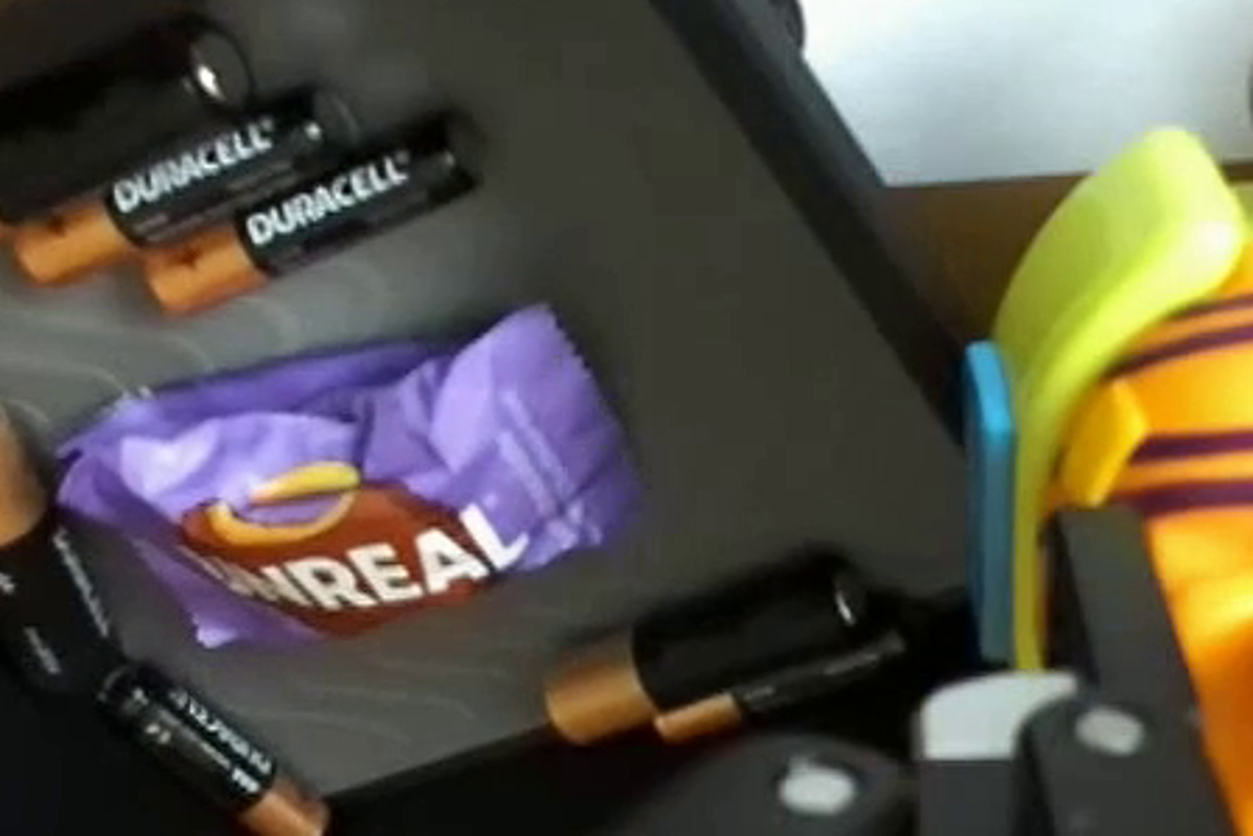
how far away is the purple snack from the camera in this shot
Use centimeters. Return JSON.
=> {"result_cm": 25.8}
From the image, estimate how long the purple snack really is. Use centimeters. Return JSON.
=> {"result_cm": 6.5}
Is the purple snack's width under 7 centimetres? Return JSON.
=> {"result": true}
